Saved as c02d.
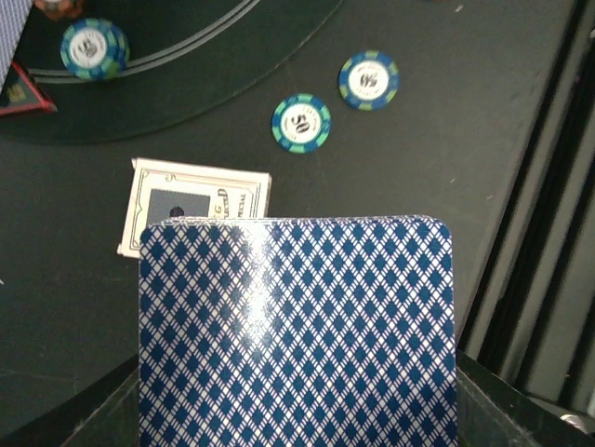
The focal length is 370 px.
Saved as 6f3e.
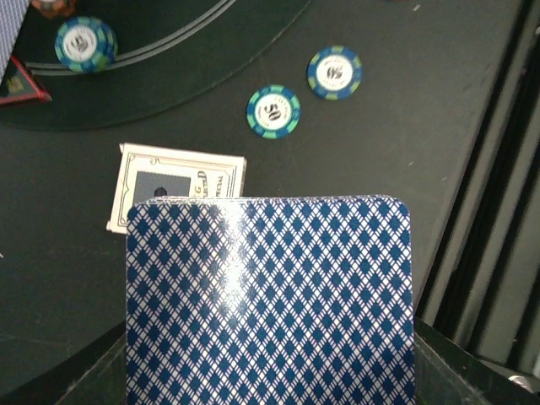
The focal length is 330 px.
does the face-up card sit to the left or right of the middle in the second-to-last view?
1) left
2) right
1

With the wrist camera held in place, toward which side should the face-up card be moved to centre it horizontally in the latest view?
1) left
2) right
2

